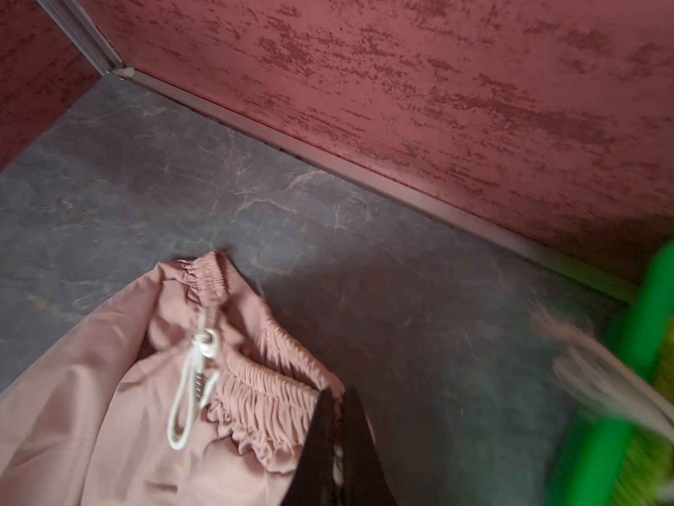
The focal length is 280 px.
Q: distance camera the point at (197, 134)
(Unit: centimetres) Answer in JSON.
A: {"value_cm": 40.8}
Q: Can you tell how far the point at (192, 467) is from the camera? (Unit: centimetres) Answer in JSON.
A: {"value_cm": 21.5}
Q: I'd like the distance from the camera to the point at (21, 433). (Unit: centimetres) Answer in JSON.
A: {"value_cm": 22.5}
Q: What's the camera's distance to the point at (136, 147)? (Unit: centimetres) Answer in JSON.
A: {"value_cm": 41.0}
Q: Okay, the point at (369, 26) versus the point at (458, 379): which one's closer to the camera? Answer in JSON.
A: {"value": "point at (369, 26)"}
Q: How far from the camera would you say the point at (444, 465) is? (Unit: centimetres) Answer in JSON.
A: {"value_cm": 24.4}
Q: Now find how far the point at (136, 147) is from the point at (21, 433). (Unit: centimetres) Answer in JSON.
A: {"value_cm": 33.9}
